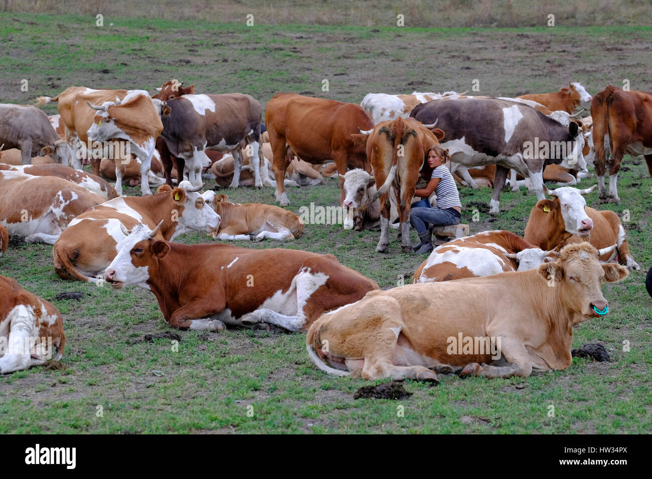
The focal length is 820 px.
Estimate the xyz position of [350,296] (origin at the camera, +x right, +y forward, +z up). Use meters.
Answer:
(0.24, 7.97, -0.55)

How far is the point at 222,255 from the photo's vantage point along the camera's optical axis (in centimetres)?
846

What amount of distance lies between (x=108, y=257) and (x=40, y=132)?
23.1 feet

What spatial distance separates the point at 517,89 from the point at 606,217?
1383cm

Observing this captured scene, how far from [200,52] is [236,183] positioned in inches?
447

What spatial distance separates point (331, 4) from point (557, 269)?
2897 cm

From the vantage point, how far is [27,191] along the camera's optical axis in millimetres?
11711

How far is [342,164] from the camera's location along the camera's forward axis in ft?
45.5

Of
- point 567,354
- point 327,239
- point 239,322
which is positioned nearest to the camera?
point 567,354

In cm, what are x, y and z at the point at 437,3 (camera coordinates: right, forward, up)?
(456, 3359, 970)

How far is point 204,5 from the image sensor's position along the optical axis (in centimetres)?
3294

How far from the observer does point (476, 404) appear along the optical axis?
229 inches

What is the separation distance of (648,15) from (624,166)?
16.9 m

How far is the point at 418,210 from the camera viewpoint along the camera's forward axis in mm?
11258

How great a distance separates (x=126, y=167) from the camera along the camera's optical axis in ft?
52.4

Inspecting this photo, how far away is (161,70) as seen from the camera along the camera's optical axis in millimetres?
24656

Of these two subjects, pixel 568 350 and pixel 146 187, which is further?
pixel 146 187

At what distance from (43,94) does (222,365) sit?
1736cm

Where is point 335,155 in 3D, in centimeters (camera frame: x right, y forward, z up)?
(16, 1392, 144)

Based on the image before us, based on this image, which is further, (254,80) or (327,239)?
(254,80)

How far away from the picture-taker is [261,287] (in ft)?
26.6
